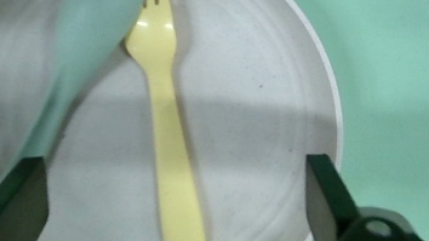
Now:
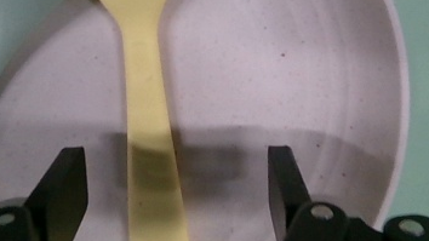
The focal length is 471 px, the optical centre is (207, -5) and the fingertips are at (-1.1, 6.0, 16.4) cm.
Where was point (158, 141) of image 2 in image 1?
[176, 150]
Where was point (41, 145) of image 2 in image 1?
[99, 154]
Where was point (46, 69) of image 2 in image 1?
[99, 102]
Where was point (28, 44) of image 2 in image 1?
[86, 86]
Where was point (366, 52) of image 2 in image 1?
[315, 83]
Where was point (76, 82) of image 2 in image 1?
[120, 110]
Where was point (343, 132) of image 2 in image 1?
[306, 140]
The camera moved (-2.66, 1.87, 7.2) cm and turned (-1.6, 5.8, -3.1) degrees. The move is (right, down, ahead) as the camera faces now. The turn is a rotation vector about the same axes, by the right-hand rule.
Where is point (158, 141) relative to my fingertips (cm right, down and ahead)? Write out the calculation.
Match in image 1: (176, 150)
Lens distortion: small
Without the rotation = (176, 150) rotated by (1.6, -5.8, 3.1) degrees = (120, 134)
Shift in x = 120 - 158 = -38 px
Pixels from centre = 120 - 207 = -87 px
Depth = (focal length * move right - pixels from centre * move ahead) / shift = (471 * (-2.66) - (-87) * 7.2) / (-38) = (-1252.86 - (-626.4)) / (-38) = -626.46 / (-38) = 16.5 cm
Right of the camera = (x - centre x) * depth / focal length = (158 - 207) * 16.5 / 471 = -1.7 cm
Down from the camera = (y - centre y) * depth / focal length = (141 - (-5)) * 16.5 / 471 = 5.1 cm
From the fingertips = (right, down, depth) - fingertips = (-1.7, 5.1, 16.5) - (-1.1, 6.0, 16.4) = (-0.6, -0.9, 0.1) cm
Would closing now pinch that exact spot? yes
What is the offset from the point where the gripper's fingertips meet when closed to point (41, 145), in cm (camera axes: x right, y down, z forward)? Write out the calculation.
Match in image 1: (99, 154)
Lens distortion: small
Without the rotation = (99, 154) rotated by (1.6, -5.8, 3.1) degrees = (40, 136)
Shift in y = 136 - 145 = -9 px, too small to triangulate
Depth: about 16.6 cm
Right of the camera = (x - centre x) * depth / focal length = (41 - 207) * 16.6 / 471 = -5.9 cm
Down from the camera = (y - centre y) * depth / focal length = (145 - (-5)) * 16.6 / 471 = 5.3 cm
From the fingertips = (right, down, depth) - fingertips = (-5.9, 5.3, 16.6) - (-1.1, 6.0, 16.4) = (-4.8, -0.7, 0.2) cm
Would closing now pinch that exact spot? maybe
